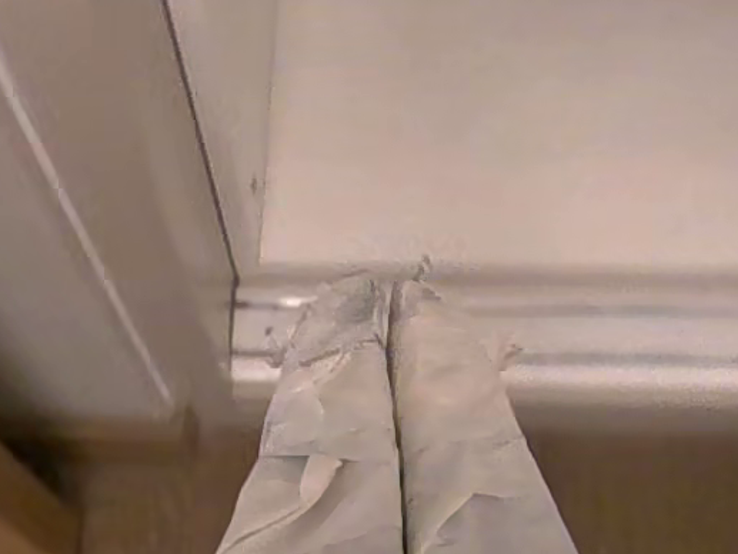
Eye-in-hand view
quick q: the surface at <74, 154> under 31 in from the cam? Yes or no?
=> yes
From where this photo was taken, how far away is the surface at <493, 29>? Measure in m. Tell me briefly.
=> Seen from the camera, the surface at <493, 29> lies at a depth of 0.830 m.
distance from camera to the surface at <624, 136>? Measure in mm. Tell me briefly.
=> Relative to the camera, the surface at <624, 136> sits at a depth of 774 mm.
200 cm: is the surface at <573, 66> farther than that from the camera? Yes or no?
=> no
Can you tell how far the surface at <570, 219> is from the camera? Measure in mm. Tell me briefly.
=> The surface at <570, 219> sits 737 mm from the camera.
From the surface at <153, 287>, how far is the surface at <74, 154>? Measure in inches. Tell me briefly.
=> Measured in 3D, the distance from the surface at <153, 287> to the surface at <74, 154> is 5.2 in.
